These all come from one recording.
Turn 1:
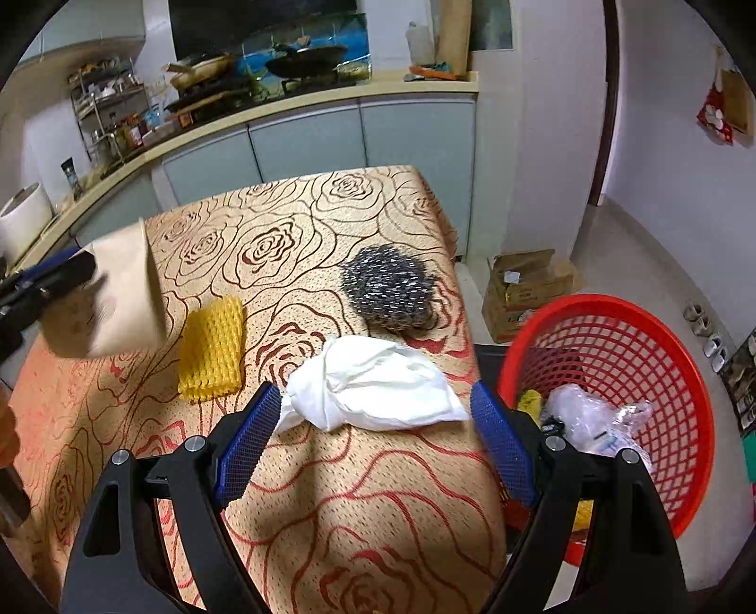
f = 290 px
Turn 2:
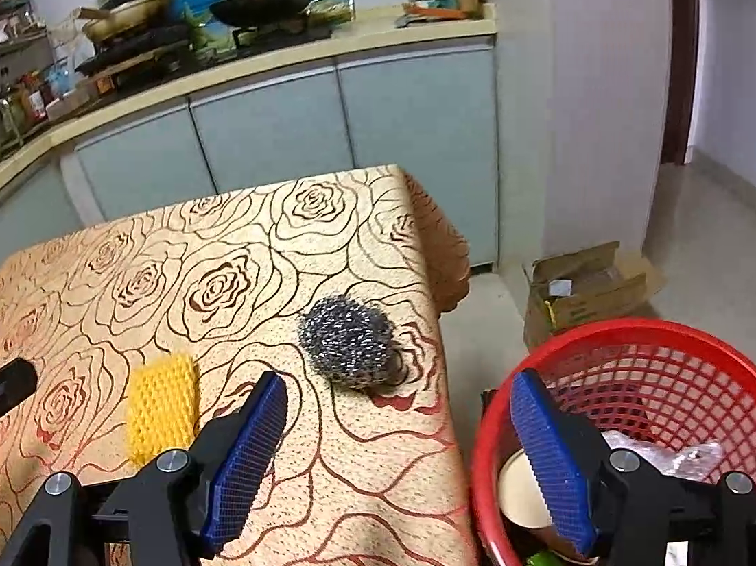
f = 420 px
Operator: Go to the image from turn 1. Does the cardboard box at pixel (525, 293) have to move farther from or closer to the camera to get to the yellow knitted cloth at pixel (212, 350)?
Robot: Closer
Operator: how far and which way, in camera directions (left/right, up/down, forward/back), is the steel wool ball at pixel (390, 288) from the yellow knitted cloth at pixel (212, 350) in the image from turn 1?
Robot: Right: 115 mm, then up: 38 mm, then back: 12 mm
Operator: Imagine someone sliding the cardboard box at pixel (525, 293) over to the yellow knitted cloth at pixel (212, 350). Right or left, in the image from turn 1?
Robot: Left
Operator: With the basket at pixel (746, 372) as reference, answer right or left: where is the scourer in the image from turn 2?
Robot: Left
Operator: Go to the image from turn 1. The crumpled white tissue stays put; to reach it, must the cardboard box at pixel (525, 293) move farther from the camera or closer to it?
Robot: Closer
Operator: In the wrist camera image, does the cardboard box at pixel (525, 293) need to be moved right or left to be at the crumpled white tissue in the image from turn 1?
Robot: Left
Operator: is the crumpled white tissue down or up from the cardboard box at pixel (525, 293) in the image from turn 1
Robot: Down
